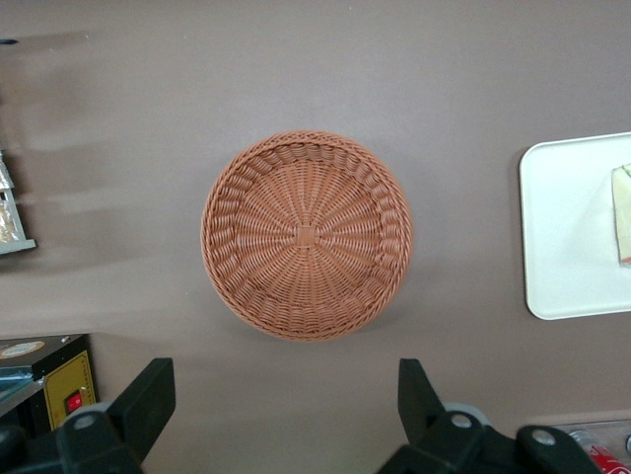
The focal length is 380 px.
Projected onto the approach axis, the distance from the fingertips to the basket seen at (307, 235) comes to 41.2 centimetres.
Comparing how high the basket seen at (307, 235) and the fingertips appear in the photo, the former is higher.
